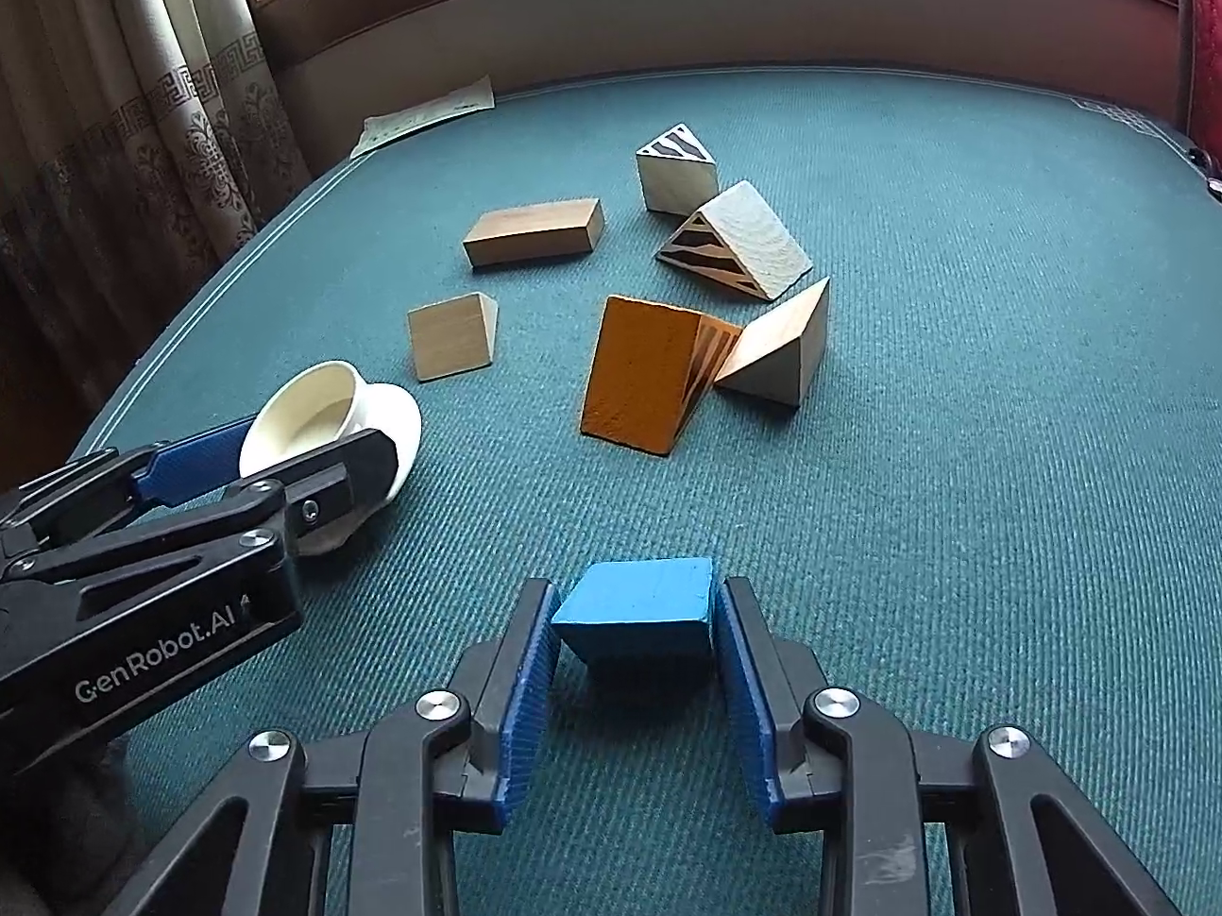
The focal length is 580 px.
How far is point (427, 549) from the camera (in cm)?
15.4
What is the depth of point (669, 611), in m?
0.106
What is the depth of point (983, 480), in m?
0.136
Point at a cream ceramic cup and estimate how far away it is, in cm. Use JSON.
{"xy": [320, 407], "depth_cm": 17.1}
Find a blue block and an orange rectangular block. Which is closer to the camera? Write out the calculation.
Blue block: pixel (646, 607), depth: about 10.9 cm
Orange rectangular block: pixel (656, 361), depth: about 16.0 cm
Compare the depths: 10.9 < 16.0
Closer to the camera: blue block
